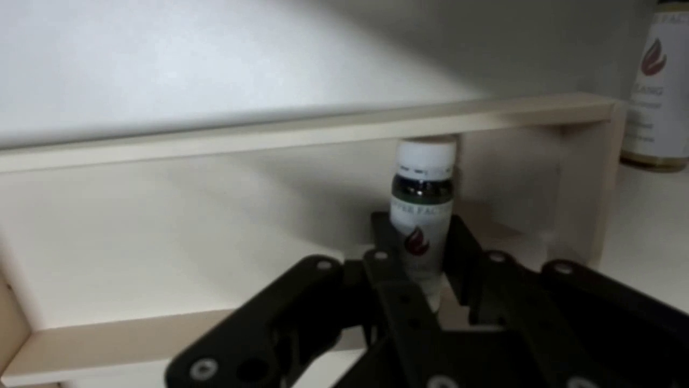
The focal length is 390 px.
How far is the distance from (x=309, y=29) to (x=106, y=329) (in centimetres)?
16.3

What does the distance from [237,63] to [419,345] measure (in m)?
0.119

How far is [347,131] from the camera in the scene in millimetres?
140

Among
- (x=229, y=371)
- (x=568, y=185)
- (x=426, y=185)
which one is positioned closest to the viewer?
(x=229, y=371)

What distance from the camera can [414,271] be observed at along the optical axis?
0.503 ft

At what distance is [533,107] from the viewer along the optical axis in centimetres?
13.9

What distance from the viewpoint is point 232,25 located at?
5.64 inches

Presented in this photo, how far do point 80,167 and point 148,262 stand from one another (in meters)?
0.048

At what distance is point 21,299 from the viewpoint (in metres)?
0.180

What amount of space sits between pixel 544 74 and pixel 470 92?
0.098ft

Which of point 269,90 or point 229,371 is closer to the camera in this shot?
point 229,371

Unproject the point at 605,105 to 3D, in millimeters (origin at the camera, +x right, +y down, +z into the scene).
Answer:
(89, -31, 135)

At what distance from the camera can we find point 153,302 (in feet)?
0.606

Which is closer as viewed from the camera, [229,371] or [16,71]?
[229,371]

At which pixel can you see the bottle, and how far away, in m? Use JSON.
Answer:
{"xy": [421, 215], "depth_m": 0.145}

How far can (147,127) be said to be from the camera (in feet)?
0.511

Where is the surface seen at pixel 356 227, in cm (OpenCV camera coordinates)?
(0.4, 1.4, 17.6)

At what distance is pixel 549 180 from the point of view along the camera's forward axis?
0.168 metres
